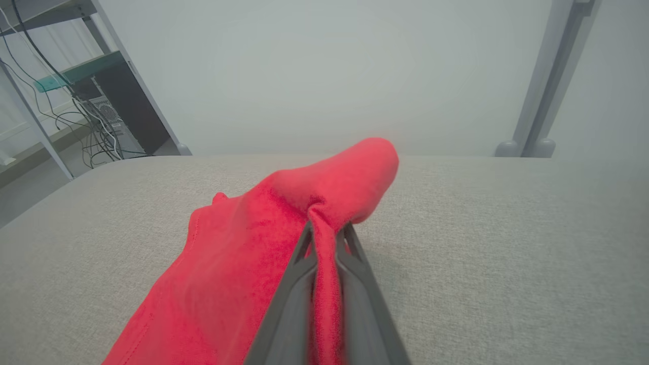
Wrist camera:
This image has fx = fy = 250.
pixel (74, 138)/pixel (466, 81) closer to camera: pixel (466, 81)
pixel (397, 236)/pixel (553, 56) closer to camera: pixel (397, 236)
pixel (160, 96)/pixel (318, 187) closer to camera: pixel (318, 187)
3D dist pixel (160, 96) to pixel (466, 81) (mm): 808
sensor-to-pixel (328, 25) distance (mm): 492
